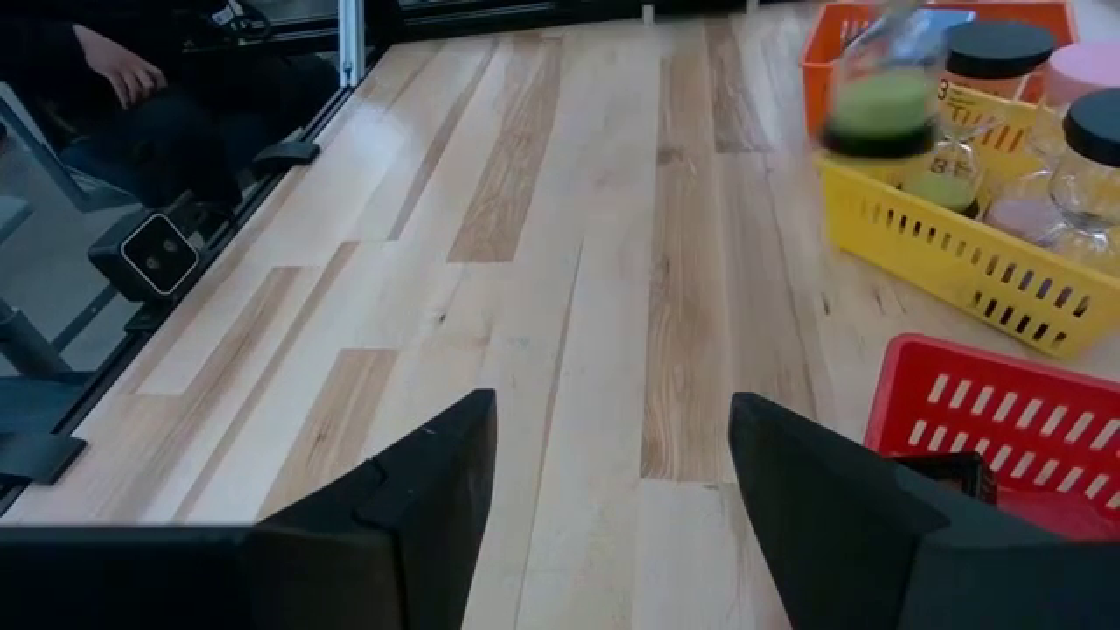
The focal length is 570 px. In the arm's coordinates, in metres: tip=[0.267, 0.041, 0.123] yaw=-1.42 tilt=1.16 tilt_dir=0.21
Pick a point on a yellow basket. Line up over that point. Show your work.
Yellow basket: pixel (980, 245)
Spot straight below the gripper: below the image
Gap right in the image ≈ 0.164 m
Gap up in the image ≈ 0.136 m
Image right, in the arm's axes = (cos(yaw), sin(yaw)) = (cos(-1.42), sin(-1.42)) = (0.150, -0.989)
Image up, in the arm's axes = (-sin(yaw), cos(yaw)) = (0.989, 0.150)
Move = gap right × image right + gap up × image up = 0.164 × (0.150, -0.989) + 0.136 × (0.989, 0.150) = (0.159, -0.142) m
New position = tip + move = (0.267, 0.041) + (0.159, -0.142) = (0.426, -0.101) m
Length of the move = √(0.159² + (-0.142)²) = 0.213 m
Lined up before the move (within 0.02 m)? 0.213 ≥ 0.02, so no
